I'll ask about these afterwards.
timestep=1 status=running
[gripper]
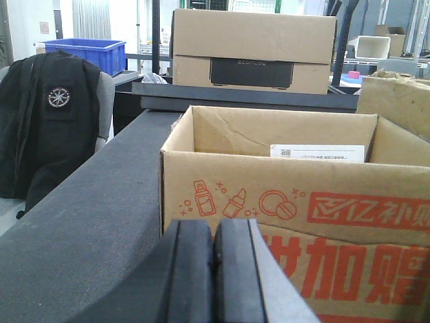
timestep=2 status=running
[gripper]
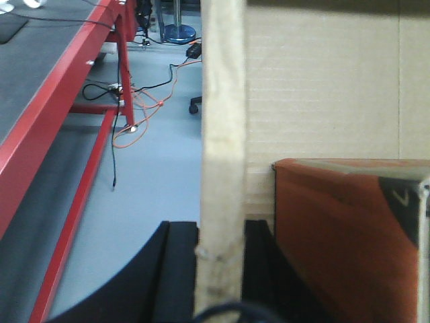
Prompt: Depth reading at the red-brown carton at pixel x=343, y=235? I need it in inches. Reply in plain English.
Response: That's 7.3 inches.

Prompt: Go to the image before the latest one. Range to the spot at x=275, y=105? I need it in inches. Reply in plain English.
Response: 38.6 inches or so.

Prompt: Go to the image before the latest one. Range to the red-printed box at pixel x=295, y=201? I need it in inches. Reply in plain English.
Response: 8.9 inches, roughly.

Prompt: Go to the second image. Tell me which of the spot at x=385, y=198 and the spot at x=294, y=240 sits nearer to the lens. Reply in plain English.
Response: The spot at x=385, y=198.

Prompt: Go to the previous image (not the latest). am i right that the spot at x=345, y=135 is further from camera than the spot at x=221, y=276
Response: yes

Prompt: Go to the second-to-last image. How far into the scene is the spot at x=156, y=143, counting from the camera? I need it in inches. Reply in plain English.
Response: Depth: 29.7 inches.

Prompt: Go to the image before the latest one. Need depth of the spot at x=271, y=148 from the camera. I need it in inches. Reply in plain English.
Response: Depth: 13.8 inches.

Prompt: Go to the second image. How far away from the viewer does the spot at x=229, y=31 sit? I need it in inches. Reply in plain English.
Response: Approximately 3.6 inches.

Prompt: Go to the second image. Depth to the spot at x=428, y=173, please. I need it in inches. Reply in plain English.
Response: It's 3.9 inches away.

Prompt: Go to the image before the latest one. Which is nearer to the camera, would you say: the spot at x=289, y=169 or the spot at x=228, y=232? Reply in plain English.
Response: The spot at x=228, y=232, I think.

